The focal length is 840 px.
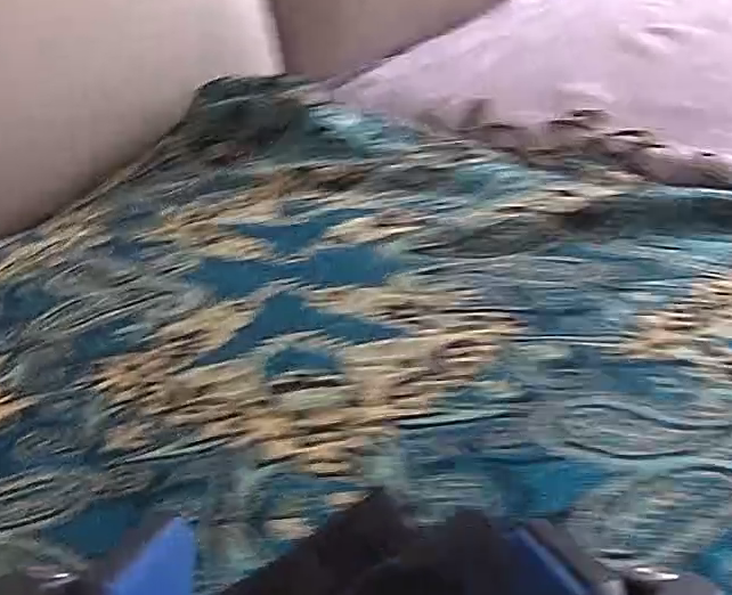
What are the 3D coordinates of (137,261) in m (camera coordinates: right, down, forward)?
(-0.099, -0.016, 0.362)

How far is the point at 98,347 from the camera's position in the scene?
0.304 meters

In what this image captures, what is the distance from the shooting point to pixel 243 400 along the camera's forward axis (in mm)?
268

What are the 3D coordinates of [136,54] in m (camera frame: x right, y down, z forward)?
(-0.148, -0.158, 0.521)

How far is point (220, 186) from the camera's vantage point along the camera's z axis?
1.403 ft

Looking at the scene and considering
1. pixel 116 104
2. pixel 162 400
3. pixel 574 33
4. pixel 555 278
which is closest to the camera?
pixel 162 400

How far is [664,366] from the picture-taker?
0.264 m

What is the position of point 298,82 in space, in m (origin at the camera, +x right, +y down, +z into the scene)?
(-0.042, -0.134, 0.518)

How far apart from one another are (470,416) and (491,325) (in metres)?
0.048

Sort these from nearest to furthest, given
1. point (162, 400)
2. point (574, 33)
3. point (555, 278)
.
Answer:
point (162, 400) → point (555, 278) → point (574, 33)

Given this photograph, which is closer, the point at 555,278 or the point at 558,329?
the point at 558,329

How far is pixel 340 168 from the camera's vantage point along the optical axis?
426 millimetres

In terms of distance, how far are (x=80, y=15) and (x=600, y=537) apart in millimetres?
442

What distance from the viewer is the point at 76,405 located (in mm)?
273

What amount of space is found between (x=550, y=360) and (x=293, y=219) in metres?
0.151

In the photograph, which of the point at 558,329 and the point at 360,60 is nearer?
the point at 558,329

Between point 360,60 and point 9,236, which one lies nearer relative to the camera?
point 9,236

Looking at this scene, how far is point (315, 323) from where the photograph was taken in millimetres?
302

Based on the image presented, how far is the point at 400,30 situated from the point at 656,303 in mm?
447

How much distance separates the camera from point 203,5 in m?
0.556

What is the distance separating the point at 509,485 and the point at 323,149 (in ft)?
0.876

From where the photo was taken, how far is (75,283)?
1.154ft

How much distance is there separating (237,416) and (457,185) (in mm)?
185
